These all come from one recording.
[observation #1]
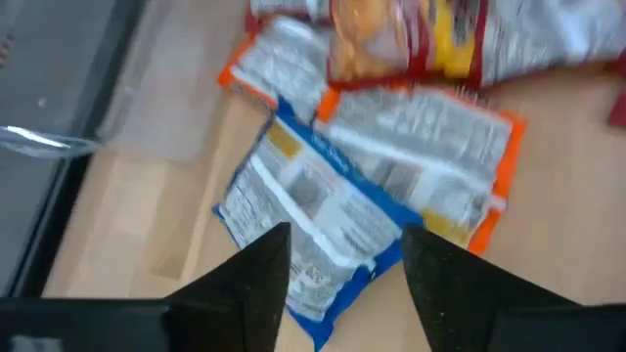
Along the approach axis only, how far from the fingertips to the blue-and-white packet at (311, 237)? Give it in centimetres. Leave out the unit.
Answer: 8.7
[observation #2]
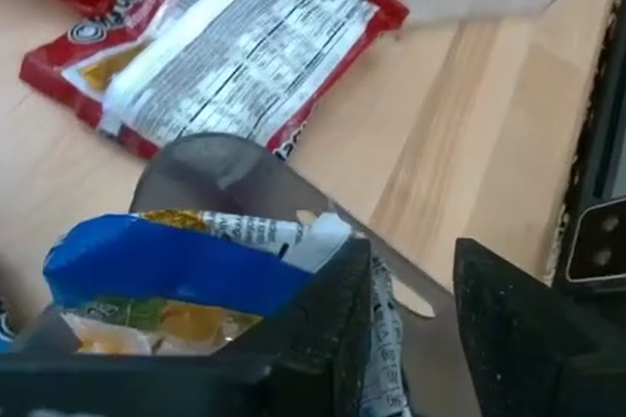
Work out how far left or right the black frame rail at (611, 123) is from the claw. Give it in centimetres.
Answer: right: 14.5
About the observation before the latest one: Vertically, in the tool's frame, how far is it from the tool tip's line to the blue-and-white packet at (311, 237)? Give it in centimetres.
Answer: down: 5.2
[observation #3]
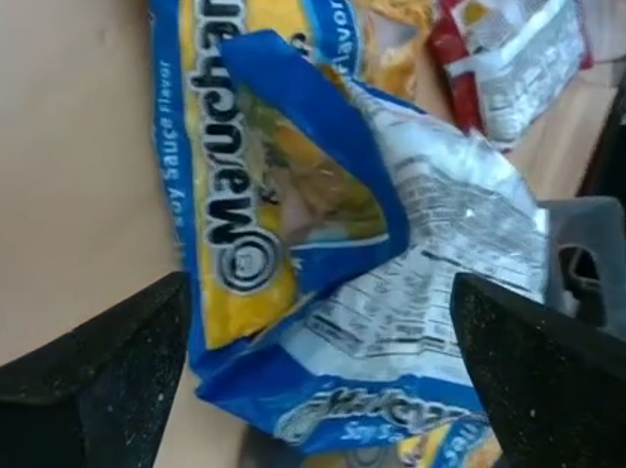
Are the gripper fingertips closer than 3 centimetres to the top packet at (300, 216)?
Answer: nope
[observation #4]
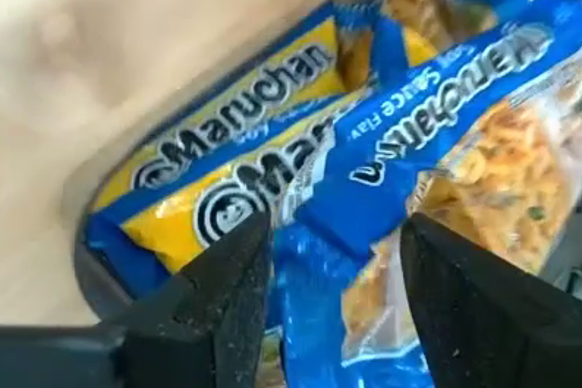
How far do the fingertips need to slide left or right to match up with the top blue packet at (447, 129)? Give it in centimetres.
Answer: right: 3.5
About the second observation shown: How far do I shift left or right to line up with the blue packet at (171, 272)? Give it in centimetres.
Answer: left: 4.7
